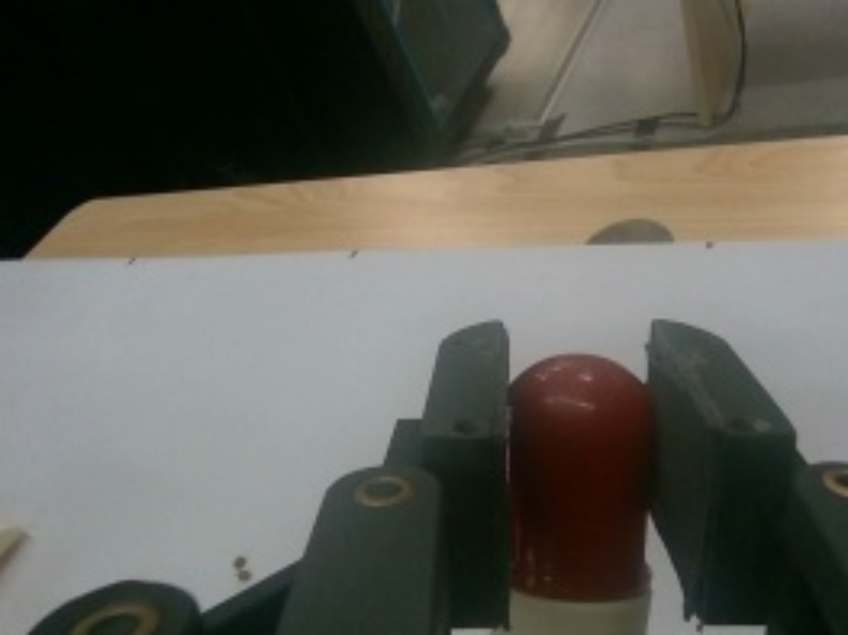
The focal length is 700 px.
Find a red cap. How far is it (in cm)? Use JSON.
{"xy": [578, 398], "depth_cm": 9.1}
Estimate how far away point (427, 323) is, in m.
0.34
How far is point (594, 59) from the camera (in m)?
1.83
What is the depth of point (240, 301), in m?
0.41
